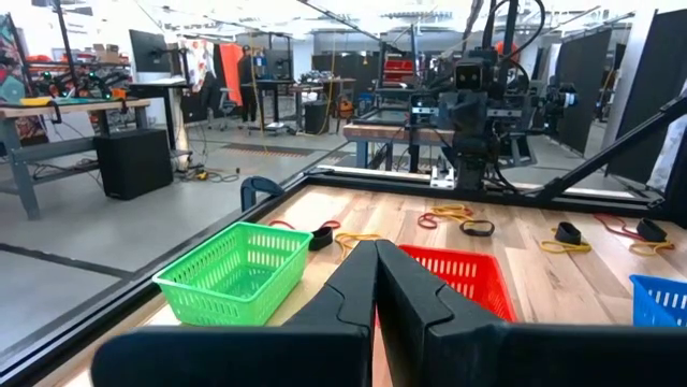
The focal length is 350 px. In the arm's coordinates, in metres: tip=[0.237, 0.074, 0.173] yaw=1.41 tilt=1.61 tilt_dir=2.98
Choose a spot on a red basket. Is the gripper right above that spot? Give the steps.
Red basket: at (468, 270)
Going straight down, the gripper lands: below the picture
Error right in the picture ≈ 0.129 m
Error up in the picture ≈ 0.254 m
Picture right, in the arm's axes = (cos(yaw), sin(yaw)) = (cos(1.41), sin(1.41)) = (0.160, 0.987)
Picture up, in the arm's axes = (-sin(yaw), cos(yaw)) = (-0.987, 0.160)
Move = error right · picture right + error up · picture up = 0.129 · (0.160, 0.987) + 0.254 · (-0.987, 0.160) = (-0.230, 0.168) m
Goal = tip + move = (0.237, 0.074) + (-0.230, 0.168) = (0.007, 0.242) m
Length of the move = √((-0.230)² + 0.168²) = 0.285 m
Lined up (within 0.02 m)? 0.285 ≥ 0.02, so no
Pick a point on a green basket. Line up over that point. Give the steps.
Green basket: at (228, 284)
Going straight down, the gripper lands: below the picture
Error right in the picture ≈ -0.156 m
Error up in the picture ≈ 0.277 m
Picture right, in the arm's axes = (cos(yaw), sin(yaw)) = (cos(1.41), sin(1.41)) = (0.160, 0.987)
Picture up, in the arm's axes = (-sin(yaw), cos(yaw)) = (-0.987, 0.160)
Move = error right · picture right + error up · picture up = -0.156 · (0.160, 0.987) + 0.277 · (-0.987, 0.160) = (-0.298, -0.110) m
Goal = tip + move = (0.237, 0.074) + (-0.298, -0.110) = (-0.061, -0.036) m
Length of the move = √((-0.298)² + (-0.110)²) = 0.318 m
Lined up before moving (within 0.02 m)? 0.318 ≥ 0.02, so no
